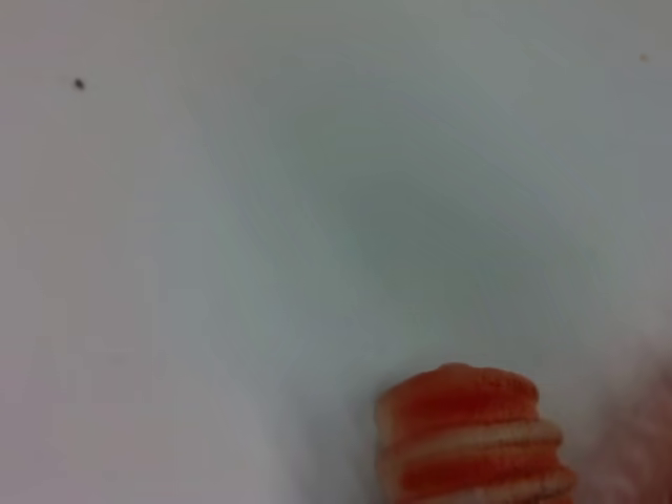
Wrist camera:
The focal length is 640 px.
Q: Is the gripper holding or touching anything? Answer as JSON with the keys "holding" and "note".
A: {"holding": null, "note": "No object is clearly seen being gripped, and it isn't clear whether the ridged shape at the bottom edge is part of the gripper or something else."}
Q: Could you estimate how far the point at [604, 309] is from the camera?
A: 26.3 cm
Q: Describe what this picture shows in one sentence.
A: A ridged, red-orange and pale striped object pokes up from the bottom edge in front of a blurry, pale grey surface with a small dark speck at the upper left and a blurred reddish patch at the lower right.
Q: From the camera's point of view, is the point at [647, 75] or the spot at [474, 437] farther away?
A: the point at [647, 75]
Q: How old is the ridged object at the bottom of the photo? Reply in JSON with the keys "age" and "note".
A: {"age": null, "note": "The photo can't show how old the object is."}
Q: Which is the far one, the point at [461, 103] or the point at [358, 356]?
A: the point at [461, 103]
